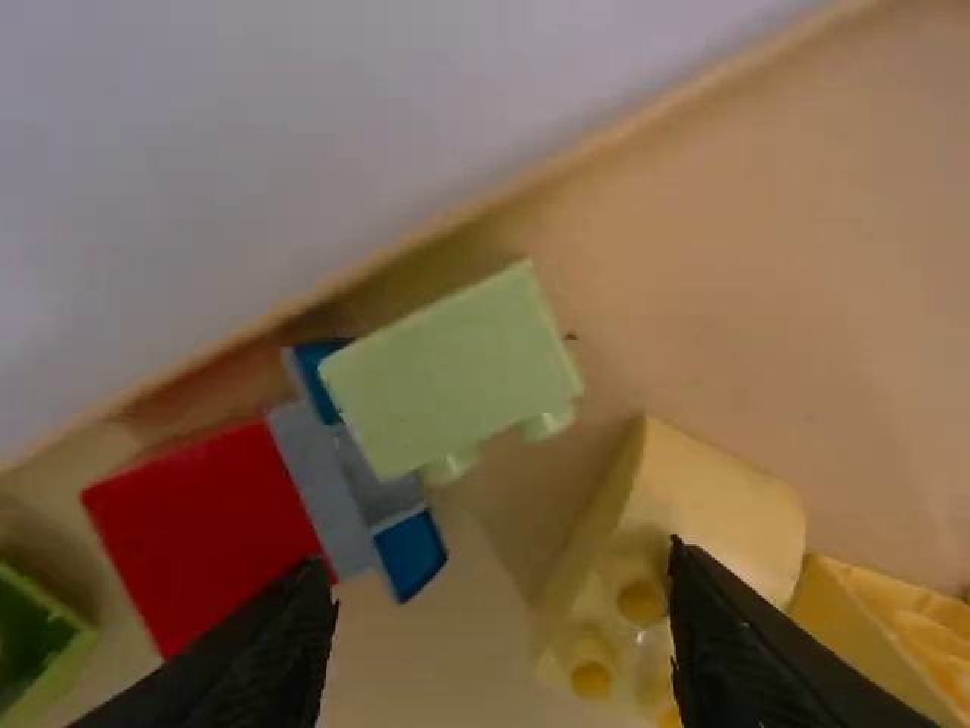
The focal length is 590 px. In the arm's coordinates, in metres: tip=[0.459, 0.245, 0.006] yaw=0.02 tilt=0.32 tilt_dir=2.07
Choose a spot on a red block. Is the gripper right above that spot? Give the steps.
Red block: pixel (200, 527)
Where the gripper would land: (519, 521)
Gap right in the picture ~ -0.050 m
Gap up in the picture ~ 0.008 m
Picture right, in the arm's axes = (cos(yaw), sin(yaw)) = (cos(0.02), sin(0.02)) = (1.000, 0.020)
Picture up, in the arm's axes = (-sin(yaw), cos(yaw)) = (-0.020, 1.000)
Move = gap right * picture right + gap up * picture up = -0.050 * (1.000, 0.020) + 0.008 * (-0.020, 1.000) = (-0.050, 0.007) m
Target = tip + move = (0.459, 0.245) + (-0.050, 0.007) = (0.409, 0.252) m
Length of the move = sqrt((-0.050)**2 + 0.007**2) = 0.050 m
Lined up (within 0.02 m)? 0.050 >= 0.02, so no
